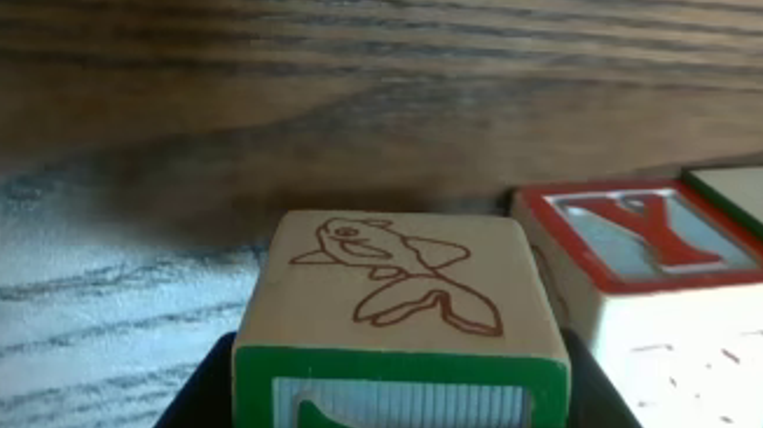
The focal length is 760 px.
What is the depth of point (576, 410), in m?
0.07
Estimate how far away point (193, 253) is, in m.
0.11
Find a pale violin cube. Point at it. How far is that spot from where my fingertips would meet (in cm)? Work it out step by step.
Where the fingertips would meet: pixel (376, 376), depth: about 9.5 cm
Pale violin cube: pixel (399, 363), depth: about 7.3 cm
Ahead = object depth - fingertip depth = 7.3 - 9.5 = -2.2 cm
Right of the fingertips: about 0.2 cm
Down from the fingertips: about -0.9 cm
Total distance = sqrt(ahead^2 + right^2 + down^2) = sqrt((-2.2)^2 + 0.2^2 + (-0.9)^2) = 2.4 cm
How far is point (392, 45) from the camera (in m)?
0.10
